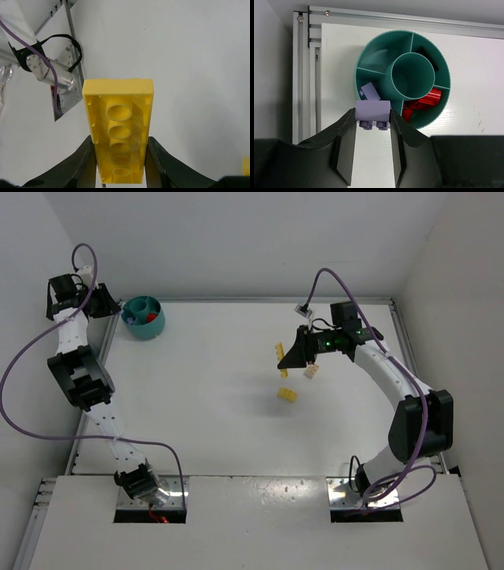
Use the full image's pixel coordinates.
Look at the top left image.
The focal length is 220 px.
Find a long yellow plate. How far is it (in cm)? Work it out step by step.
Location: (118, 131)
Edge pixels: (90, 131), (148, 131)
Apparent size = 148 - 90 = 58 px
Physical size ≈ 3.0 cm
Distance = focal length · physical size / apparent size = 220 · 3.0 / 58 = 11.4 cm
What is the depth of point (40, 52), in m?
0.513
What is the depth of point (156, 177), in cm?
9.5
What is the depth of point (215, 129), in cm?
33.7
